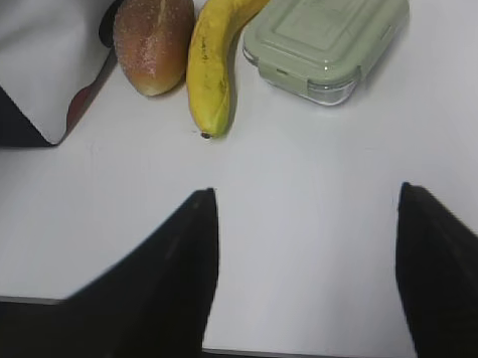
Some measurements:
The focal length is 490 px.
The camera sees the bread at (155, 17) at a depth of 42 cm.
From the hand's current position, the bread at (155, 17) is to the left.
